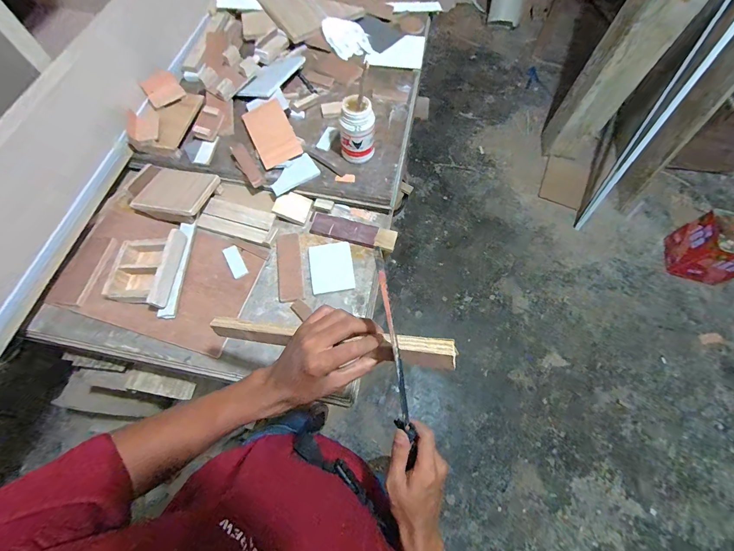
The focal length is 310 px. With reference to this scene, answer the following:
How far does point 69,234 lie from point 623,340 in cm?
200.8

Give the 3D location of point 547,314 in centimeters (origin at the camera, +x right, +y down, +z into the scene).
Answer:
(85.9, 18.7, 149.7)

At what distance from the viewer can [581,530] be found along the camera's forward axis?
1.170m

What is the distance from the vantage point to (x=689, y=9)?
119.7cm

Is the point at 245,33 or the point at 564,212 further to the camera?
the point at 564,212

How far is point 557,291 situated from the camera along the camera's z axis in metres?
1.558

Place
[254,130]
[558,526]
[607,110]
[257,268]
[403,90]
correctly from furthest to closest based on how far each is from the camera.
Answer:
[607,110]
[558,526]
[403,90]
[254,130]
[257,268]

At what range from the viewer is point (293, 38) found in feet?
2.952

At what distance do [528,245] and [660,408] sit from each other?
876mm

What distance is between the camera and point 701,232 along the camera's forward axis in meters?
1.459

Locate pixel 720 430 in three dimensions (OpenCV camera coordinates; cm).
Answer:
(147.7, 64.7, 131.2)

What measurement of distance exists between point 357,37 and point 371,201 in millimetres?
555

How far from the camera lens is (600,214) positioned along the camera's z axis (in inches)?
62.81

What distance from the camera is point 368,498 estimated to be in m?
0.411

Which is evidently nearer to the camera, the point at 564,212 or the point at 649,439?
the point at 649,439

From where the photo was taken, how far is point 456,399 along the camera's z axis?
1.343 meters

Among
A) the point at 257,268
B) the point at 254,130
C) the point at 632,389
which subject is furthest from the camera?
the point at 632,389

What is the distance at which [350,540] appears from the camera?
0.316 meters

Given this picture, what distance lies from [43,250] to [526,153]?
6.969 feet

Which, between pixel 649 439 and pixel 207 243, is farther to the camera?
pixel 649 439

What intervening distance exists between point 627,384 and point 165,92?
1.962m

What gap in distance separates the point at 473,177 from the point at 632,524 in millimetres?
1673

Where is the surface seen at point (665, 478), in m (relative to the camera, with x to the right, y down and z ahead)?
(1.178, 0.799, 1.238)
